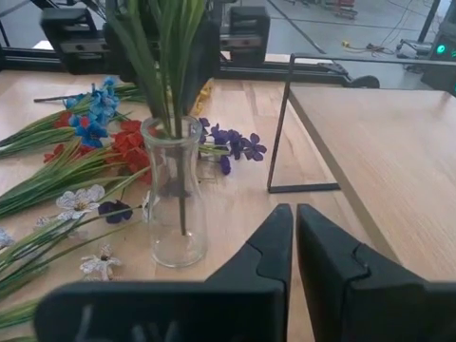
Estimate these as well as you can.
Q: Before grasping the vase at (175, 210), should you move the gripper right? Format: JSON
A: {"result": false}
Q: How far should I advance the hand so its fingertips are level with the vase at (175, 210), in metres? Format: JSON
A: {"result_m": 0.148}
